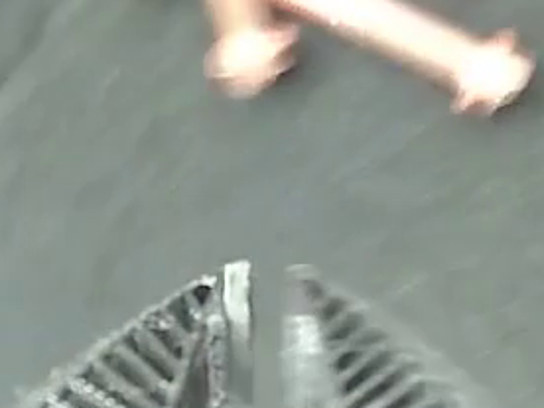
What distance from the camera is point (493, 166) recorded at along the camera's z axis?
0.752 ft

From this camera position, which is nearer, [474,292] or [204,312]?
[204,312]

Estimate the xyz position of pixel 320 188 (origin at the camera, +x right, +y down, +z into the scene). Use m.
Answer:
(0.013, -0.004, 0.234)

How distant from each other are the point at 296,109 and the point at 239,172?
23 mm

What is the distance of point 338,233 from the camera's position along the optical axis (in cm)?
23.8

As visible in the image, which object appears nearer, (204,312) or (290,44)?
(204,312)

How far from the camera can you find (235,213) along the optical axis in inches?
9.37

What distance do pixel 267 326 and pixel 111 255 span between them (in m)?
0.047

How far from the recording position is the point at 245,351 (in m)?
0.121

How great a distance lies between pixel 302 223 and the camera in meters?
0.238

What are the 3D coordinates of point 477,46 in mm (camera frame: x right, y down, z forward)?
(50, -38, 213)

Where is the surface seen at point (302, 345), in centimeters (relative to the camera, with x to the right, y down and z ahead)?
(0.4, 1.8, 11.5)

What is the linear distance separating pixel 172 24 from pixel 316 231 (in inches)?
2.58

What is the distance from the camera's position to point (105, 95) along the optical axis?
0.752ft

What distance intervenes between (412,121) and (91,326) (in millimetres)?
106

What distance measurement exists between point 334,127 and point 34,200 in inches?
3.22

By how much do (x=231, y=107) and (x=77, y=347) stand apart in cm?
8.3

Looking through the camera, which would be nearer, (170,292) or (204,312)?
(204,312)

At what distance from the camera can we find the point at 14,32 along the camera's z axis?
0.737 feet

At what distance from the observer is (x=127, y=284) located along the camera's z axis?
9.75 inches

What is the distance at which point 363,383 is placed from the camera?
0.345 ft
